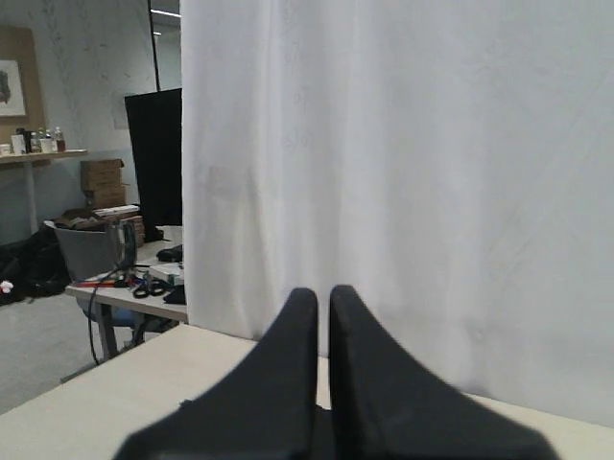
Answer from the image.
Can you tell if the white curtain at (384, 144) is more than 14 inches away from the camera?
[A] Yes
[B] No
[A]
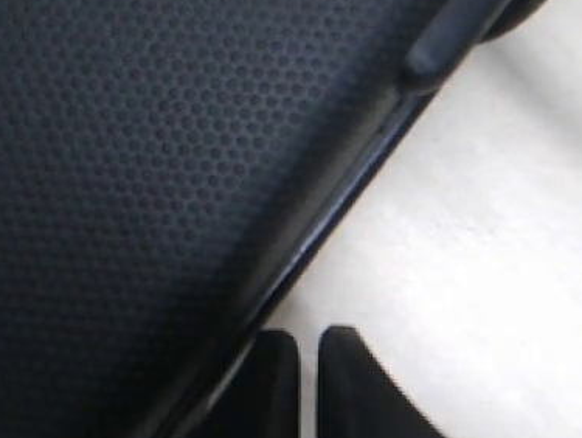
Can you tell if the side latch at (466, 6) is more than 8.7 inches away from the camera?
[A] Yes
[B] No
[B]
